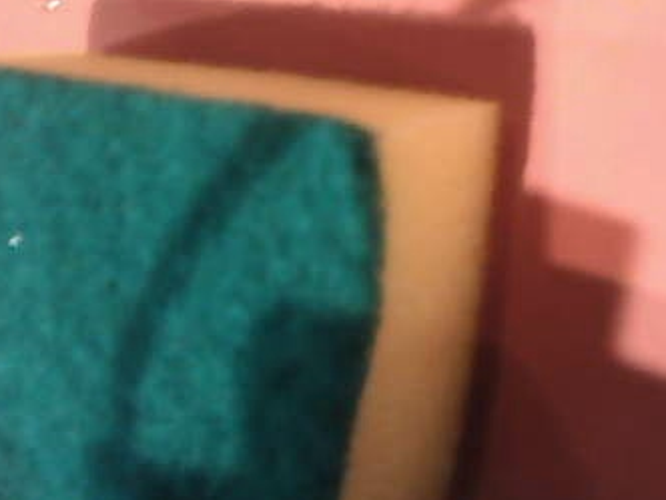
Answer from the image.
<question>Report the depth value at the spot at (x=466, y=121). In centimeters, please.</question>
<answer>9.5 cm</answer>
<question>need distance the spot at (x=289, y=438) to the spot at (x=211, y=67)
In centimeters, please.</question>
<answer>5.7 cm</answer>
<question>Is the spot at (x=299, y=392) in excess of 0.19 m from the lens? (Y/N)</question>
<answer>N</answer>
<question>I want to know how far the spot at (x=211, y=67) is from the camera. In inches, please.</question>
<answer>4.9 in</answer>
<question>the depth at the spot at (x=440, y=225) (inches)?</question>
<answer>3.7 in</answer>
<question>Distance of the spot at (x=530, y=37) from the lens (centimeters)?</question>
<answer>9.9 cm</answer>
